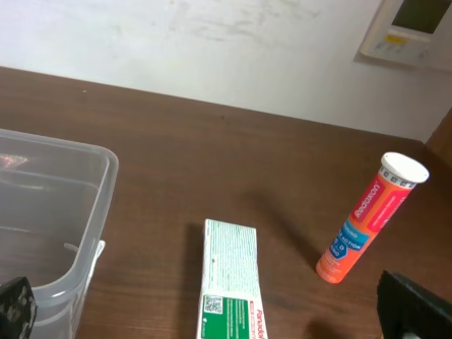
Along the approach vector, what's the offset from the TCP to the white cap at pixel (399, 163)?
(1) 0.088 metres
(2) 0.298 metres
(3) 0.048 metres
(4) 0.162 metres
4

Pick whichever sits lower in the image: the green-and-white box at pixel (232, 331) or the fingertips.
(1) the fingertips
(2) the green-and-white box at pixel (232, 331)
2

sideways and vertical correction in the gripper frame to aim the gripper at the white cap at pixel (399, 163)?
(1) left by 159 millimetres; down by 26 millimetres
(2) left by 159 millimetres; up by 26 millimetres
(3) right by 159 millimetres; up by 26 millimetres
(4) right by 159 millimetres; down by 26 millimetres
4

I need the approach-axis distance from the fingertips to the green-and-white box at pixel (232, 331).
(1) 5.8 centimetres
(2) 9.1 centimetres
2

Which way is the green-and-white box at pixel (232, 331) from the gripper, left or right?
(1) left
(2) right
2

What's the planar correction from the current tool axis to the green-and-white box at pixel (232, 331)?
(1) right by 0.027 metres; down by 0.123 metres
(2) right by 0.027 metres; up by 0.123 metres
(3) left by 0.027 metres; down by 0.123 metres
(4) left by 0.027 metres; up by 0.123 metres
1

